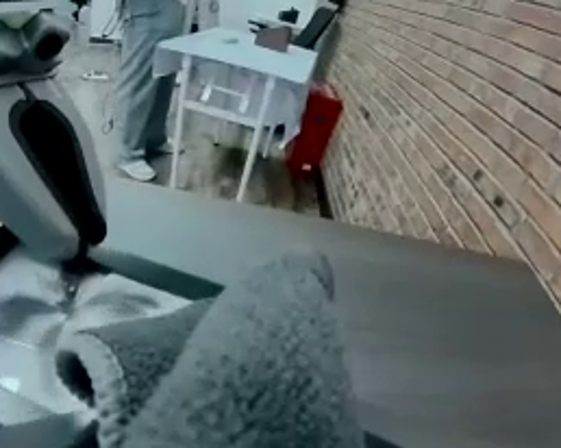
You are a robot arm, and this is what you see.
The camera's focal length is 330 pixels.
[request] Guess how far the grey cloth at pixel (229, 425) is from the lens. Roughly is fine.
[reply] Around 59 millimeters
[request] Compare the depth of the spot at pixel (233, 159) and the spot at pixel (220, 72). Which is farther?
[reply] The spot at pixel (233, 159)
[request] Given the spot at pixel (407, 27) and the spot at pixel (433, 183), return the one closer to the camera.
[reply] The spot at pixel (433, 183)
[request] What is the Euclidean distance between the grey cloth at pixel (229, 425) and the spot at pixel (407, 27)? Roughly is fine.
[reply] Around 1616 millimeters
